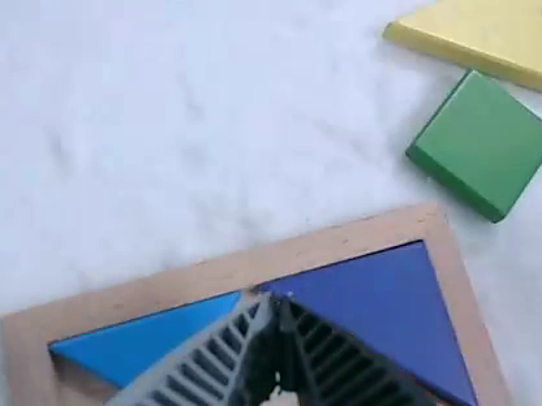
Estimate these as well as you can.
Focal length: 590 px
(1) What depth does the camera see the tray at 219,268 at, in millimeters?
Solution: 158 millimeters.
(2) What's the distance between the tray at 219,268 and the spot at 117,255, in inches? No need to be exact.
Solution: 1 inch.
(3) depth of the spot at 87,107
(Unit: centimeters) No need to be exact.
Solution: 18 centimeters.
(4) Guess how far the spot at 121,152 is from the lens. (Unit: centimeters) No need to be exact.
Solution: 17 centimeters.
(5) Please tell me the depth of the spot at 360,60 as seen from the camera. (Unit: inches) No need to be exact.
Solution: 7 inches.
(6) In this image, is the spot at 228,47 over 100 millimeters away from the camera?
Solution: Yes.
